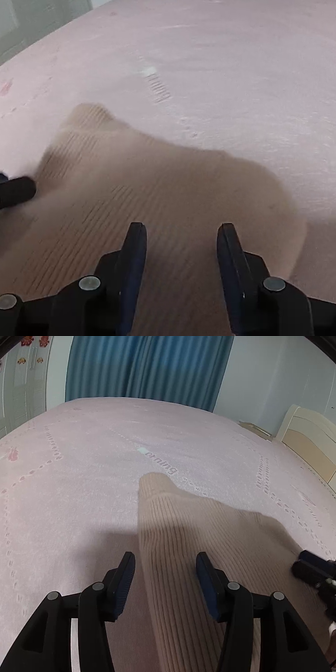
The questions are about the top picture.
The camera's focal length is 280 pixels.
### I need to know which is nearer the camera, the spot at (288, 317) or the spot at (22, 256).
Pretty sure it's the spot at (288, 317).

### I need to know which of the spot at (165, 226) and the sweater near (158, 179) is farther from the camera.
The sweater near (158, 179), by depth.

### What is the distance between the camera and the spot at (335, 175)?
Maybe 20.7 cm.

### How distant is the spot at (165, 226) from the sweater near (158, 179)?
It comes to 3.7 cm.

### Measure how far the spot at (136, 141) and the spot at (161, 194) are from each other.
~6.8 cm

